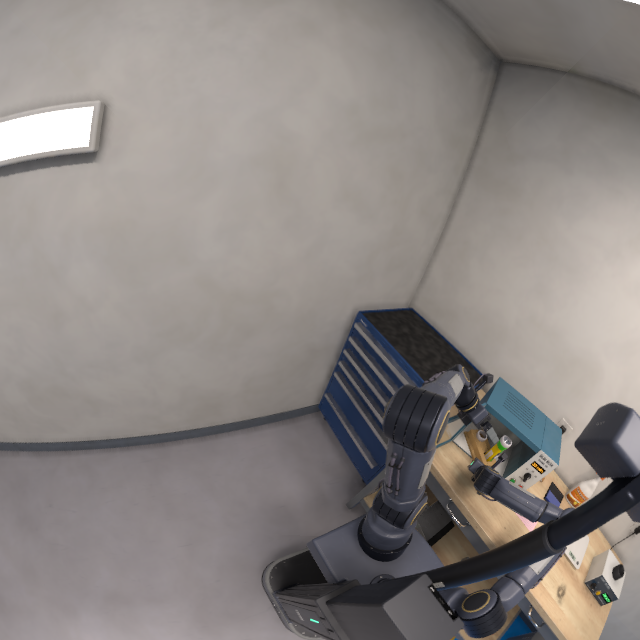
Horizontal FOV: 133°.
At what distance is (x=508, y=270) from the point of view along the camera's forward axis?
114.1 centimetres

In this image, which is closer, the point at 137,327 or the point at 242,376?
the point at 137,327

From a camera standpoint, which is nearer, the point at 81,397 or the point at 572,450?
the point at 572,450

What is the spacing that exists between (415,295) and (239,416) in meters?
1.376

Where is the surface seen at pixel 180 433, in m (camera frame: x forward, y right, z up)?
(1.464, -0.871, -0.709)

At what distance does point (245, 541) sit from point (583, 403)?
183.1 centimetres

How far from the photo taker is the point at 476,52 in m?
0.762

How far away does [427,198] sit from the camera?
1.260 metres

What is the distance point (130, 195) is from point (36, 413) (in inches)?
51.47

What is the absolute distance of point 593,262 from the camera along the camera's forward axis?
2.457 feet

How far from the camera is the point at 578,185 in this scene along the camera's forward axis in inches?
28.96

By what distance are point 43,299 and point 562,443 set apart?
2.339 metres

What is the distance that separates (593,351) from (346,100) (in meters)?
1.456

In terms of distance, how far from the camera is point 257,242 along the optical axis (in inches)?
39.90

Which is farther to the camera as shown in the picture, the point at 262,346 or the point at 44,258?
the point at 262,346

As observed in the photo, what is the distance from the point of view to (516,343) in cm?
112.9

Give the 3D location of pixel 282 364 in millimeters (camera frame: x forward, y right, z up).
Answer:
(1520, -211, -250)

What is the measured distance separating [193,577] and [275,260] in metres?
1.634

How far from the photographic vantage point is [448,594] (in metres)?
0.381

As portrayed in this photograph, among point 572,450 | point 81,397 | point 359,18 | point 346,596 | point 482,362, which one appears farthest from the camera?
point 482,362

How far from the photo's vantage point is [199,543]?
40.10 inches

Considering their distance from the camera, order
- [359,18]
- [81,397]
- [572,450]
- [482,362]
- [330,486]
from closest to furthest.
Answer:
[359,18] < [572,450] < [81,397] < [482,362] < [330,486]

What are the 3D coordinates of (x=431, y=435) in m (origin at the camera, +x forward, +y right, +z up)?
(0.342, 0.157, -0.163)
